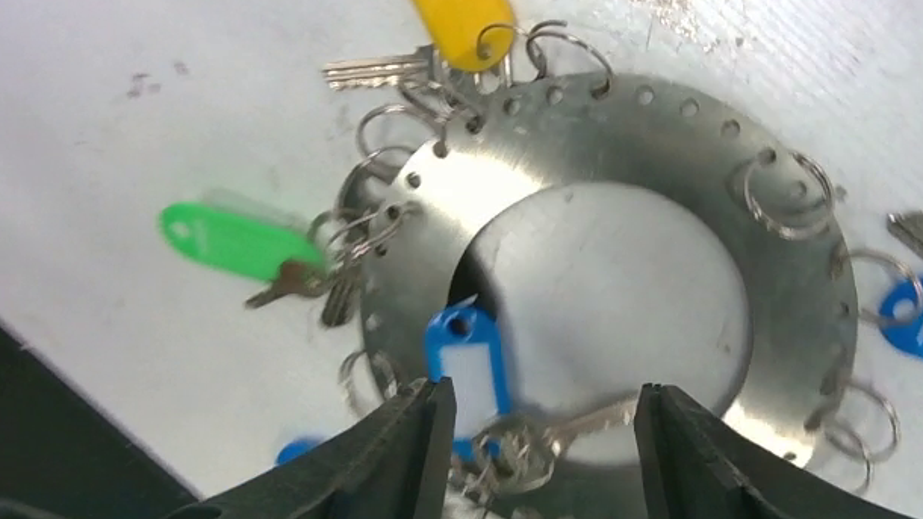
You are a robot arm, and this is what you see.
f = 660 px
1. After a top-bottom mirror of this image, would the green tag at pixel x=233, y=242 sit in the left or right half?
left
2. Annotating this image, I draw a line starting at the gripper and ending at the green tag at pixel x=233, y=242. Does it head left or right?
left
3. Which direction of camera yaw, right or left, would bring the small silver key at pixel x=300, y=280 closer to the middle of the image?
left
